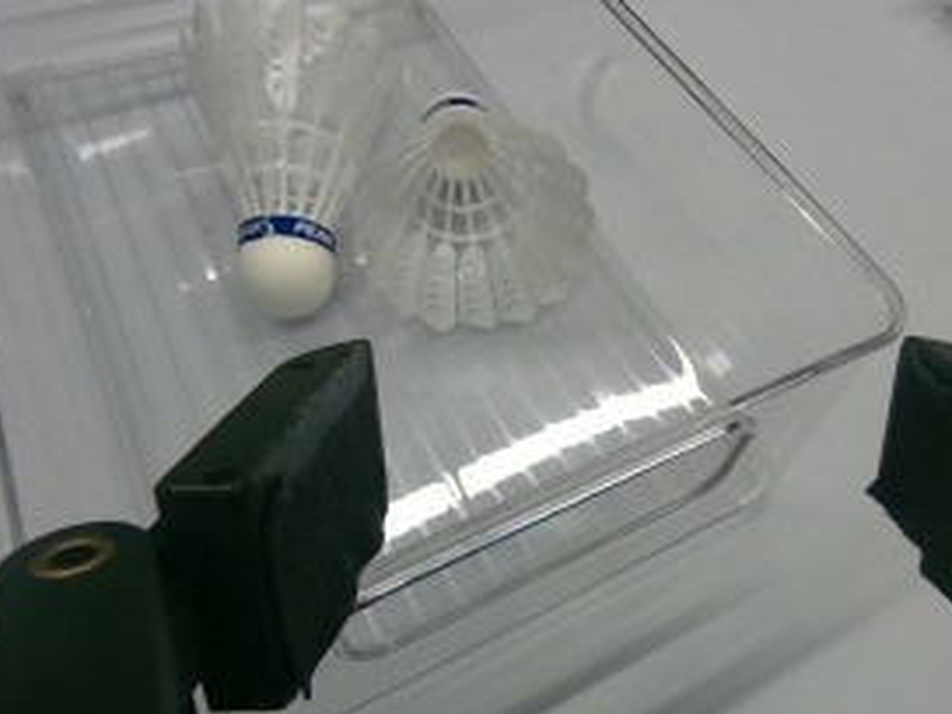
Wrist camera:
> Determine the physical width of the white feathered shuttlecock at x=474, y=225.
~0.066 meters
